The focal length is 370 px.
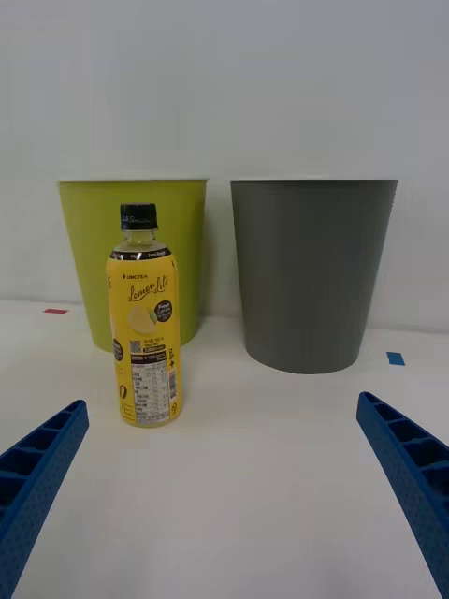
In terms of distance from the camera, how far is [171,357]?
34.2cm

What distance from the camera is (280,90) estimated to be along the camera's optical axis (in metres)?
0.51

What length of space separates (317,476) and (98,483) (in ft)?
0.57

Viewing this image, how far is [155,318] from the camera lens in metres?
0.32

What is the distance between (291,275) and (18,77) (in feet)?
1.76

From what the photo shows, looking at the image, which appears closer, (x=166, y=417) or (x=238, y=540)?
(x=238, y=540)

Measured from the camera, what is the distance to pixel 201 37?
0.51 m

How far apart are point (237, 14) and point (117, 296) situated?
433 mm

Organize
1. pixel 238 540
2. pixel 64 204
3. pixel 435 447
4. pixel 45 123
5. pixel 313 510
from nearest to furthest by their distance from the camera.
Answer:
pixel 435 447 < pixel 238 540 < pixel 313 510 < pixel 64 204 < pixel 45 123

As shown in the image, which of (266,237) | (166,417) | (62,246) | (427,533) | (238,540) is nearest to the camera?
(427,533)

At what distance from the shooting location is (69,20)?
0.53 meters

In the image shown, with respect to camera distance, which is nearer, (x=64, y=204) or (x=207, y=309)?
(x=64, y=204)

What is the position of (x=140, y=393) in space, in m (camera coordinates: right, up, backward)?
(-0.076, -0.086, -0.338)

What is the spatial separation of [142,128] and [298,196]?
0.33m

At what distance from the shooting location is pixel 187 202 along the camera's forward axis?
45.4cm

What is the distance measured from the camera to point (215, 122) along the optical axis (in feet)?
1.78

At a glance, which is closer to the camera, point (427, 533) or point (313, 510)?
point (427, 533)

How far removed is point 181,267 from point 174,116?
0.805 ft

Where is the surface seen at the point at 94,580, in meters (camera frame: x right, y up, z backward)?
(-0.078, -0.169, -0.219)

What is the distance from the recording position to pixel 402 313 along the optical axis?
22.85 inches

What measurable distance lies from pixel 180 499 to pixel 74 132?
0.56 m

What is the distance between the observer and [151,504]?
27.0 centimetres

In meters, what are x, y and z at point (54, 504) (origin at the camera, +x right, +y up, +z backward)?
(-0.125, -0.152, -0.269)
